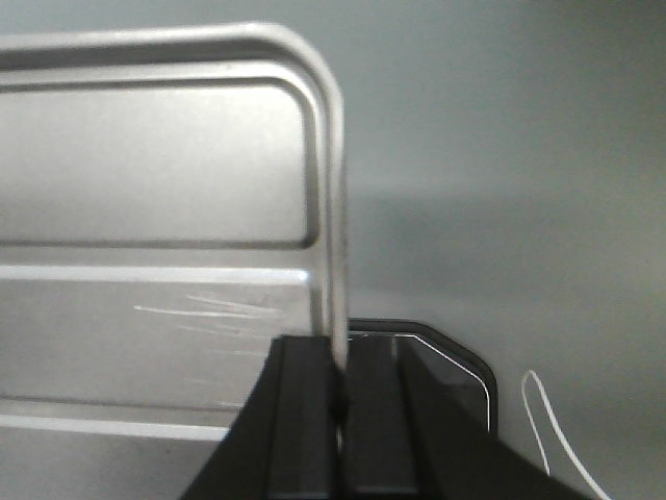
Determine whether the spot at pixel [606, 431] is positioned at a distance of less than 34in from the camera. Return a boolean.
False

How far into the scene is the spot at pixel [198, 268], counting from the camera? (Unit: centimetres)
I'd estimate 13.2cm.

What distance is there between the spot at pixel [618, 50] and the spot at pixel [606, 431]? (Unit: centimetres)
The distance is about 88.9cm.

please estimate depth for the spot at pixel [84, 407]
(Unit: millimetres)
Maybe 143mm.

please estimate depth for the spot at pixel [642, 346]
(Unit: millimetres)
Looks like 1123mm.

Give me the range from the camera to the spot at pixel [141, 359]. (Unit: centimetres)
I'd say 13.8cm.

